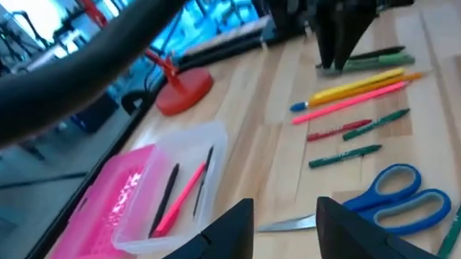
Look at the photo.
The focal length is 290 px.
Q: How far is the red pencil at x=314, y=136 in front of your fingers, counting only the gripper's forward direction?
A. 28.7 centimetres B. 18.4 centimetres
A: A
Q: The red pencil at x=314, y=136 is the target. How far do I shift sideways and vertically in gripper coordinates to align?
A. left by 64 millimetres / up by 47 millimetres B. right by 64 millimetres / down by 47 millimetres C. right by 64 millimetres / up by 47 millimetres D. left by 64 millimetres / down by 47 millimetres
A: B
